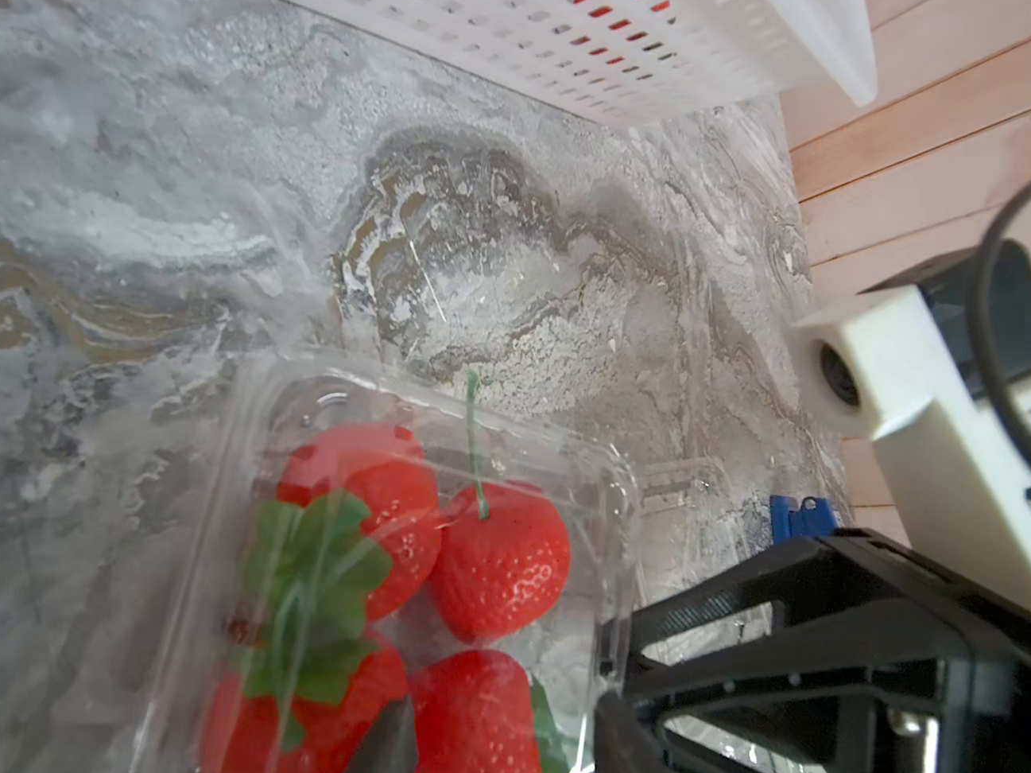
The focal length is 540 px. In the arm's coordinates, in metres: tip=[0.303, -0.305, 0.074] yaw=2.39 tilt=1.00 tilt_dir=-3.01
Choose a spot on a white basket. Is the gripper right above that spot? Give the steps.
White basket: pixel (635, 25)
Spot straight below the gripper: (338, 671)
Gap right in the picture: about 0.047 m
Gap up in the picture: about 0.171 m
Picture right, in the arm's axes = (cos(yaw), sin(yaw)) = (cos(2.39), sin(2.39)) = (-0.731, 0.683)
Picture up, in the arm's axes = (-sin(yaw), cos(yaw)) = (-0.683, -0.731)
Move = gap right * picture right + gap up * picture up = 0.047 * (-0.731, 0.683) + 0.171 * (-0.683, -0.731) = (-0.151, -0.093) m
Goal = tip + move = (0.303, -0.305) + (-0.151, -0.093) = (0.152, -0.398) m
Distance to move = sqrt((-0.151)^2 + (-0.093)^2) = 0.177 m
Lined up (within 0.02 m)? 0.177 >= 0.02, so no
